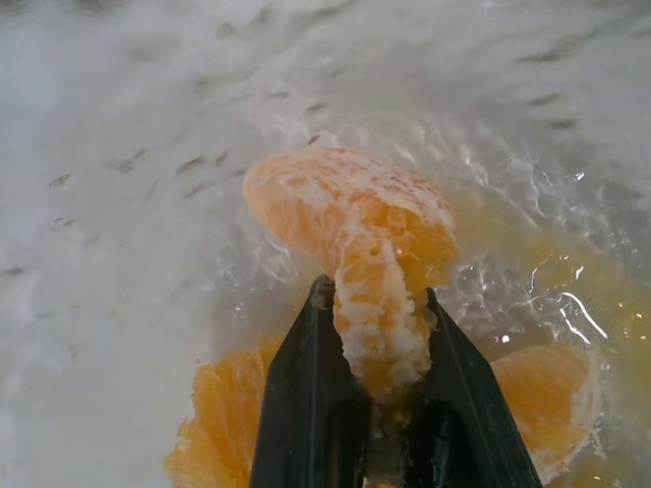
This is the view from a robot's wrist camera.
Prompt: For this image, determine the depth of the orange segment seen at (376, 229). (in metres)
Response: 0.067

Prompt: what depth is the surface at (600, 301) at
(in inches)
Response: 4.3

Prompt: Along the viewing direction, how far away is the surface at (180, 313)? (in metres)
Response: 0.119

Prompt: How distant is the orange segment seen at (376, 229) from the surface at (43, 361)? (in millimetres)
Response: 103

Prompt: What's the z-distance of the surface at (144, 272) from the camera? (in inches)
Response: 4.6

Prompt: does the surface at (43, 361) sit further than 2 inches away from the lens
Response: Yes

